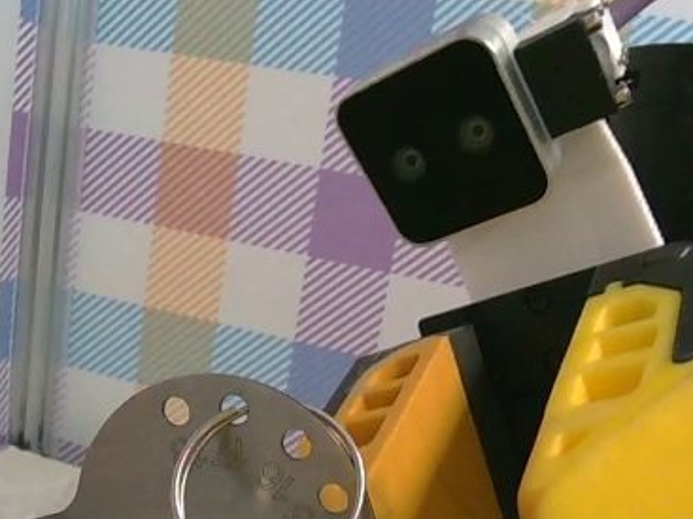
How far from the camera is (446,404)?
0.153 meters

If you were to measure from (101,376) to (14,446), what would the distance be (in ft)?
0.374

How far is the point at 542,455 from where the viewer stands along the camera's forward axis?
101mm

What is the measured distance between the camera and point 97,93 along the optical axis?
32.17 inches

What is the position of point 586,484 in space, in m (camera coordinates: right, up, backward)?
(0.032, -0.030, -0.095)

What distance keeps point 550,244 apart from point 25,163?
2.438 feet

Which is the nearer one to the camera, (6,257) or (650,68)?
(650,68)

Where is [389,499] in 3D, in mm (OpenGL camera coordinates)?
(7, -41, -123)

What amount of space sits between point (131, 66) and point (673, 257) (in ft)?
2.437

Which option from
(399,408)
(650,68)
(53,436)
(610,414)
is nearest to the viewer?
(610,414)

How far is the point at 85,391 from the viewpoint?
84.7 centimetres

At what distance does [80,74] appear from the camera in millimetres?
811

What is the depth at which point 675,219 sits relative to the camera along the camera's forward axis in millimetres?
218

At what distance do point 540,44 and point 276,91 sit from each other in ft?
2.024

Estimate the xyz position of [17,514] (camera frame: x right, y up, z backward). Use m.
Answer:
(-0.287, -0.223, -0.644)

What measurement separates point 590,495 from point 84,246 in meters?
0.808

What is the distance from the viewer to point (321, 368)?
75.9 cm

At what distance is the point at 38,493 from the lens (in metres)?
0.690

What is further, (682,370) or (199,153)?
(199,153)

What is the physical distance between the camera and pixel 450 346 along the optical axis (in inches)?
6.51

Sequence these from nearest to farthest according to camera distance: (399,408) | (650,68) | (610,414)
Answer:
(610,414) → (399,408) → (650,68)

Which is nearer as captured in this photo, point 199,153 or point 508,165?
point 508,165

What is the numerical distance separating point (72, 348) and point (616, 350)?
2.653 feet
